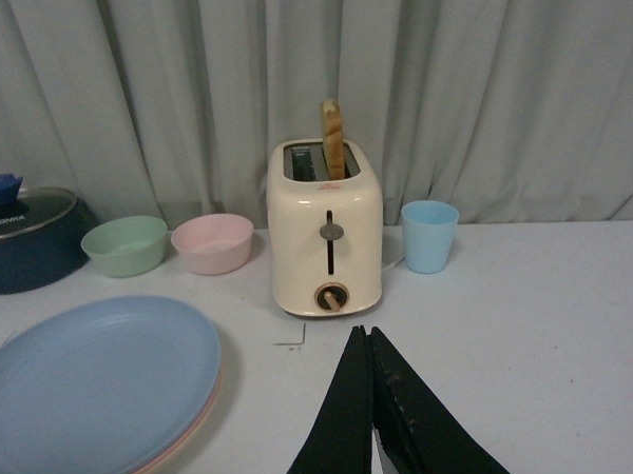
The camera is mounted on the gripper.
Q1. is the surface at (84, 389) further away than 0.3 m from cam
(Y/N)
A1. Y.

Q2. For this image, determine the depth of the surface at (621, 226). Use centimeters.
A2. 70.6 cm.

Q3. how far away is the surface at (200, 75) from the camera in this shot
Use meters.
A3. 0.585 m.

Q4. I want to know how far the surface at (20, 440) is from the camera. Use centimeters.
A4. 36.4 cm.

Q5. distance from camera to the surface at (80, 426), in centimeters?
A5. 37.9 cm.

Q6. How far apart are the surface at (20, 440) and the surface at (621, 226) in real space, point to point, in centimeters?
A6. 87.2 cm.

